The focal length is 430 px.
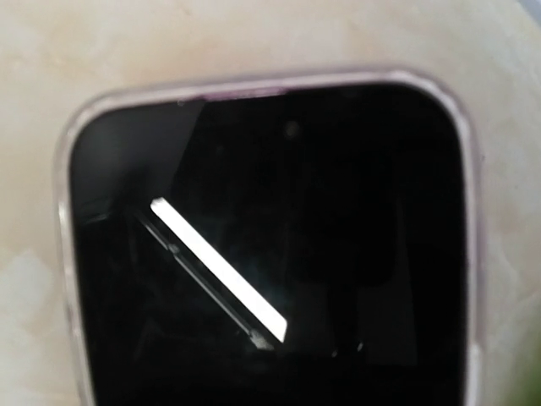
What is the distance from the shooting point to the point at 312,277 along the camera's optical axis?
11.4 cm

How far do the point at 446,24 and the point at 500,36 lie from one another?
30mm

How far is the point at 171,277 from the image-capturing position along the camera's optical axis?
0.103 m

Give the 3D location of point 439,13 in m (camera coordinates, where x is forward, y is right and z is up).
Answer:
(0.150, 0.067, 0.072)

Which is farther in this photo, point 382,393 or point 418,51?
point 418,51

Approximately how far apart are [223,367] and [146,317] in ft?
0.074

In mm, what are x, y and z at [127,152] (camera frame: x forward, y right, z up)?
(104, -35, 13)

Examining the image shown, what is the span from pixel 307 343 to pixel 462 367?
59 millimetres

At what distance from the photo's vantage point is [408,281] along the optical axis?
12.3cm

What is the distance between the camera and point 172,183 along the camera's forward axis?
0.106 metres

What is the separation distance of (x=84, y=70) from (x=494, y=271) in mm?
146

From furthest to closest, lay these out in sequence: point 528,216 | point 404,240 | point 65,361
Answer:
point 528,216 → point 404,240 → point 65,361

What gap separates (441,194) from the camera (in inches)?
5.26

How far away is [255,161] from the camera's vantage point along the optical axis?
0.372ft

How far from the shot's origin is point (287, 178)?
11.5 centimetres

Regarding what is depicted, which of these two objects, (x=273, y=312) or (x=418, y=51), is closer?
(x=273, y=312)

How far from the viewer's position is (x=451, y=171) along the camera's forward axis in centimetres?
13.7

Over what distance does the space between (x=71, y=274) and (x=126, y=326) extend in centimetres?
1.9

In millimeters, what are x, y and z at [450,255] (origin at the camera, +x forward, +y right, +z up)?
(132, 59, -17)

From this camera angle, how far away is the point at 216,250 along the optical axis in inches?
4.23

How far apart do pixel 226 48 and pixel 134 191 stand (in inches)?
1.95

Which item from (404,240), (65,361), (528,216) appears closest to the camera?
(65,361)
